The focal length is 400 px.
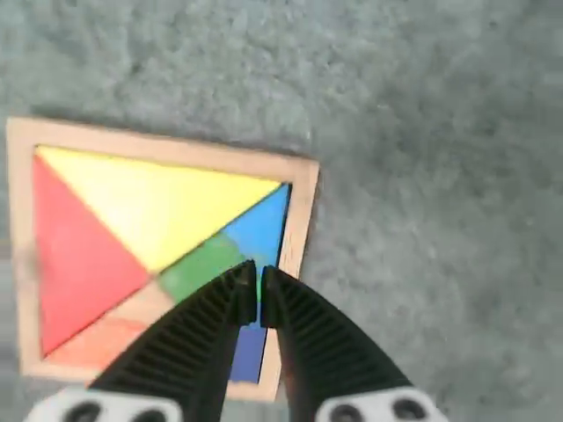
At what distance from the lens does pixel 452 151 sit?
0.165 metres

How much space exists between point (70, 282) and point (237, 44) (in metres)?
0.122

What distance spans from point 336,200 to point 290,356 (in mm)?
91

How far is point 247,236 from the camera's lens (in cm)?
16.8

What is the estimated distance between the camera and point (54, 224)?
0.537 ft

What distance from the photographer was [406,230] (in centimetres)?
17.5

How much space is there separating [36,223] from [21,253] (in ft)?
0.055

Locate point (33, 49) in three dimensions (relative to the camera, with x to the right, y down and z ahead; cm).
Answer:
(-9.9, -6.3, 15.3)

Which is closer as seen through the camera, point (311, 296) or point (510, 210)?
point (311, 296)

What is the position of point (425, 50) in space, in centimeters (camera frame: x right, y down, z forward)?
(5.2, -6.2, 15.3)

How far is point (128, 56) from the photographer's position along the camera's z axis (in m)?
0.154

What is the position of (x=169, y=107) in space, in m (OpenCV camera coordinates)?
(-0.048, -0.042, 0.159)

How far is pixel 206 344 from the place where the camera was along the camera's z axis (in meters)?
0.092

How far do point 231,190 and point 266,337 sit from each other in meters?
0.071

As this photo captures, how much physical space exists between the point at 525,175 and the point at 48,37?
19.9cm

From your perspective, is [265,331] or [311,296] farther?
[265,331]

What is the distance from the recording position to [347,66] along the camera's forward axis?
15.5cm

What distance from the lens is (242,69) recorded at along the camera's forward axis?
15.5 centimetres

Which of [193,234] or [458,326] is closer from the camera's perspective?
[193,234]

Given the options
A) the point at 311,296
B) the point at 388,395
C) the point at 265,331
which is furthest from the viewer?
the point at 265,331

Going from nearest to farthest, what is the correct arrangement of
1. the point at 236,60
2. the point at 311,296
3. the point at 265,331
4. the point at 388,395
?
the point at 388,395 → the point at 311,296 → the point at 236,60 → the point at 265,331

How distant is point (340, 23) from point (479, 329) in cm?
15.0

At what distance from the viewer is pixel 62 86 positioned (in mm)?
157
